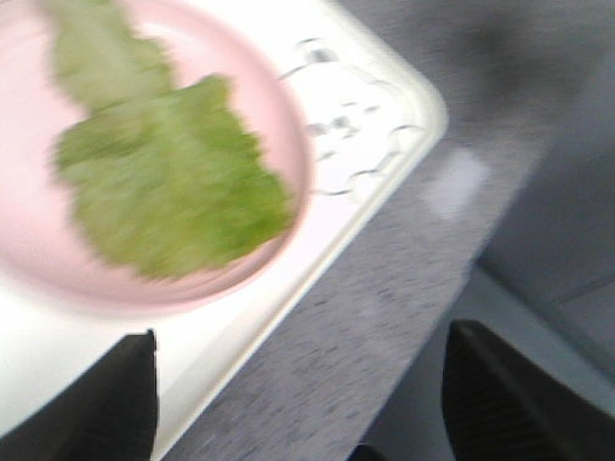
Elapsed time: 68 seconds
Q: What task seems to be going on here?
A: Handling lettuce on a plate
Q: Guess how far the leaf at (168, 157) is from the lens.
A: about 31.3 cm
Q: Estimate depth: the spot at (69, 198).
A: about 29.2 cm
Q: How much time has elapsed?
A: 68 seconds
Q: Hey, which is nearer the camera, the spot at (446, 233) or the spot at (218, 260)?
A: the spot at (218, 260)
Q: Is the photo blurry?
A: Yes, the photo is blurry.
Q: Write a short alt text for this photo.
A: Green leaves on a pink plate
